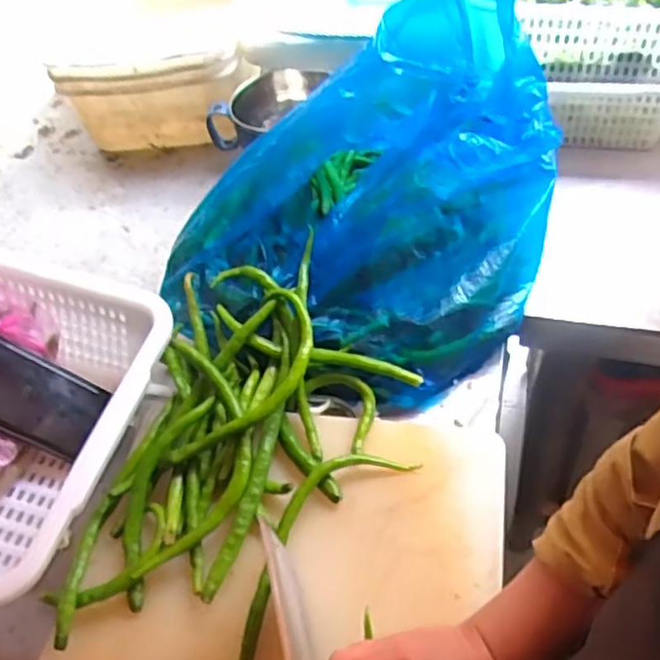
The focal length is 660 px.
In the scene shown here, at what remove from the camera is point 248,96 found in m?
0.903

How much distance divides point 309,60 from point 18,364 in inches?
21.46

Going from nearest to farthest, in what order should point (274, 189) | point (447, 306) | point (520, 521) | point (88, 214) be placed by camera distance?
point (447, 306), point (274, 189), point (88, 214), point (520, 521)

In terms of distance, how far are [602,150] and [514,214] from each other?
0.266 m

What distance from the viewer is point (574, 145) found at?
0.857 metres

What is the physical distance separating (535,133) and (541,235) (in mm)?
104

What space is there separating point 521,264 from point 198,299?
1.095 feet

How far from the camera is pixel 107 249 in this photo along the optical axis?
0.873 m

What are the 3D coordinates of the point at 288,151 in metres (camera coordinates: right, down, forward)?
(-0.044, -0.189, 0.693)

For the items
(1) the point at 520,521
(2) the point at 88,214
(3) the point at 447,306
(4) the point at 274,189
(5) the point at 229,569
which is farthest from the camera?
(1) the point at 520,521

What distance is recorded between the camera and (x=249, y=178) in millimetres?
704

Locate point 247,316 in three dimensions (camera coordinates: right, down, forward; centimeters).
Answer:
(-8.1, -1.4, 65.5)

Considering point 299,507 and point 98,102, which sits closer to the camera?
point 299,507

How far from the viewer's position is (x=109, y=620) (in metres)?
0.536

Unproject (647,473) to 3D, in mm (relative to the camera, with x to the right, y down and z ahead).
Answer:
(190, 86, 388)

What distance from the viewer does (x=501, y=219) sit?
68.7 cm

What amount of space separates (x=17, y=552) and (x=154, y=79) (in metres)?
0.627

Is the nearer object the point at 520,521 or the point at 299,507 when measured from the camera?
the point at 299,507

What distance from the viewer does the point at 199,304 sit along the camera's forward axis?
68.0 centimetres

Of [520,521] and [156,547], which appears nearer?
[156,547]

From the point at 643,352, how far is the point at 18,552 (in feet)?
2.112

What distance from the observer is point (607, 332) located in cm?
67.3

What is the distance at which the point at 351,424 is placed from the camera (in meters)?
0.622
